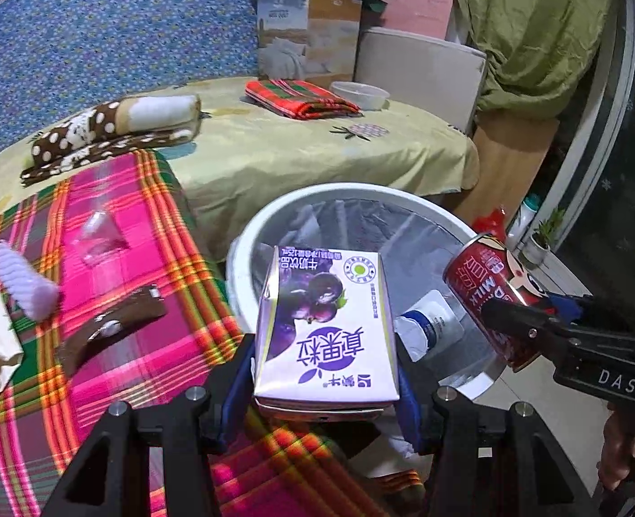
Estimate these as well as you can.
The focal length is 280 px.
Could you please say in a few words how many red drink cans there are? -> One red can
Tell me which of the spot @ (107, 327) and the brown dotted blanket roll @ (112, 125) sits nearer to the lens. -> the spot @ (107, 327)
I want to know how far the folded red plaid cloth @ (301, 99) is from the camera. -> around 70.1 cm
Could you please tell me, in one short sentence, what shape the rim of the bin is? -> The rim of the bin is round.
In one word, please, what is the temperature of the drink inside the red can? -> Unknown
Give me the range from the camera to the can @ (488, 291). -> around 14.1 cm
